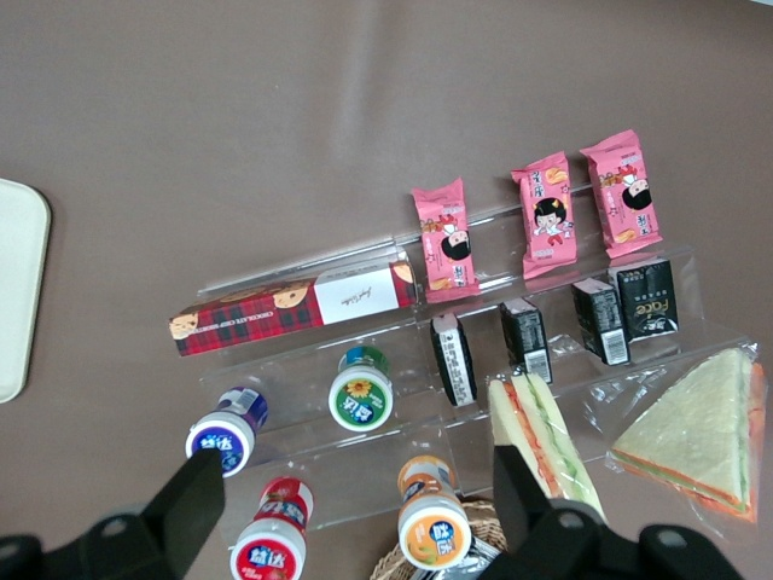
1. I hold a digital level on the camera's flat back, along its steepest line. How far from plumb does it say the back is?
approximately 81°
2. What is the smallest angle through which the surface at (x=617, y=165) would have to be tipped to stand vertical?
approximately 88°
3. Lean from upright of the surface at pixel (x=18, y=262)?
approximately 90°
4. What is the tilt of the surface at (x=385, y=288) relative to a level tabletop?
approximately 1°
